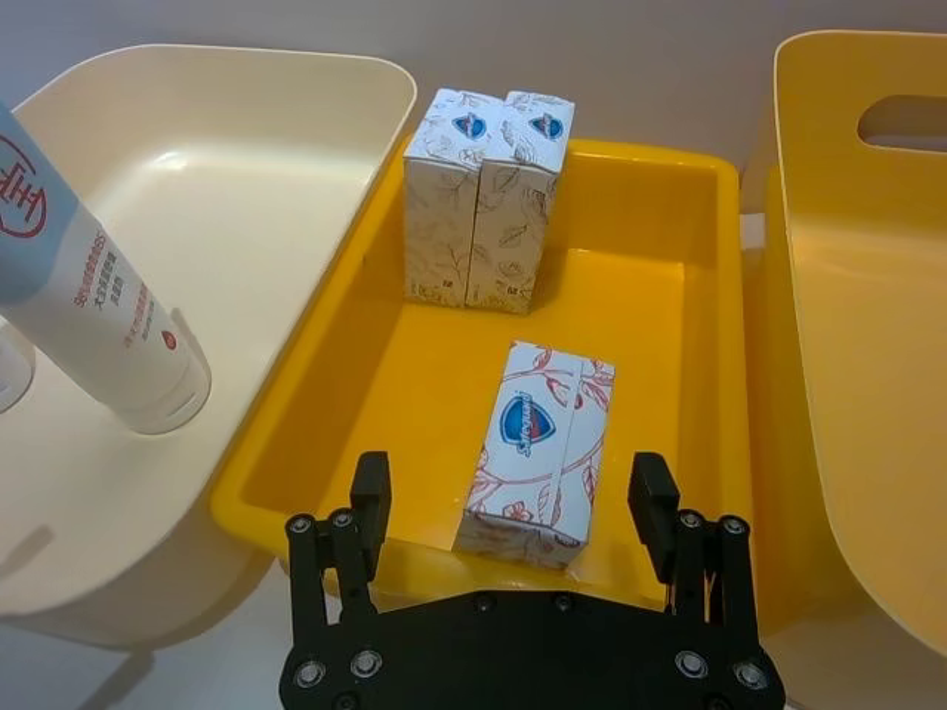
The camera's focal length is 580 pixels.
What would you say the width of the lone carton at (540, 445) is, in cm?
3.4 cm, roughly.

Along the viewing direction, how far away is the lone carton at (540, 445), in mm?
Roughly 169 mm from the viewpoint.

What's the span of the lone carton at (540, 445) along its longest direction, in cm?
6.5 cm, roughly.

